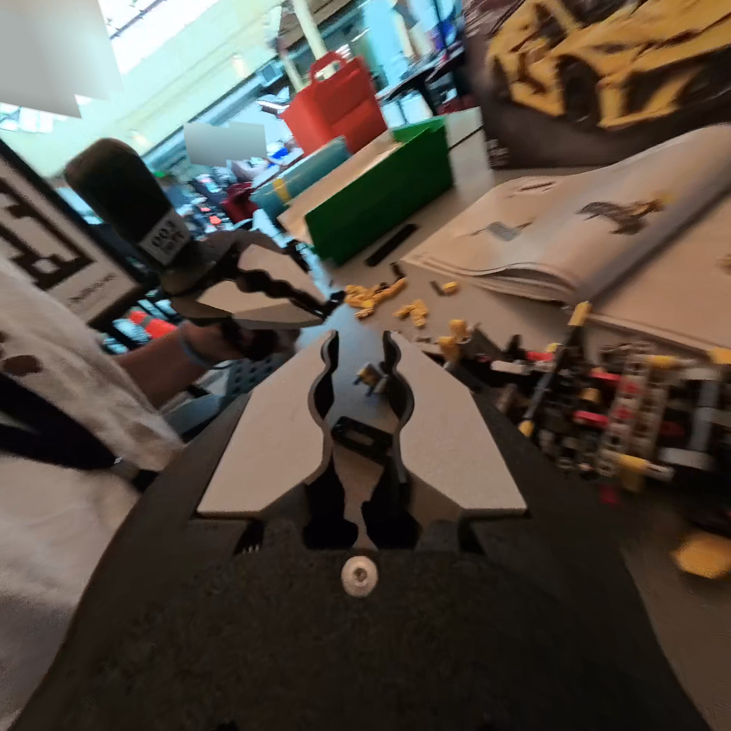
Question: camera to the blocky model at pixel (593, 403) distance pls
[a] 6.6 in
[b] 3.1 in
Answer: a

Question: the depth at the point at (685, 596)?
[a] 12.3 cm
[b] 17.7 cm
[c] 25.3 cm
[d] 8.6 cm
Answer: a

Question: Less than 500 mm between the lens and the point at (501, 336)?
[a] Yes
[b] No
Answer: a

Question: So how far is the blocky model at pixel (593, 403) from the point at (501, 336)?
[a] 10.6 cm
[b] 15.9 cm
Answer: a

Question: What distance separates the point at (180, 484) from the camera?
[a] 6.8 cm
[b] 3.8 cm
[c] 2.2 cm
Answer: a

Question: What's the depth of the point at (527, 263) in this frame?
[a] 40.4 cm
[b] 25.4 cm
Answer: b

